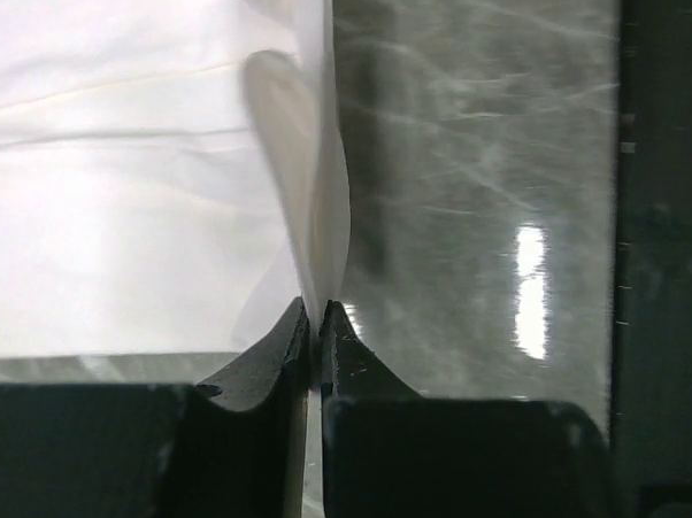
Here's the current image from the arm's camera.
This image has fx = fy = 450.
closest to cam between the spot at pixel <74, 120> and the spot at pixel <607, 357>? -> The spot at pixel <607, 357>
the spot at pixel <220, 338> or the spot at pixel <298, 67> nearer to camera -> The spot at pixel <298, 67>
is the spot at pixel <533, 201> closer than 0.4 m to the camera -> Yes
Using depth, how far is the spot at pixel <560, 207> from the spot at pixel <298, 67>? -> 0.130 m
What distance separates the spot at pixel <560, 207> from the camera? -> 0.193 m
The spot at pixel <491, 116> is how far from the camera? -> 0.192 m
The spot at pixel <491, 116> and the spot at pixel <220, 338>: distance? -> 0.167 m
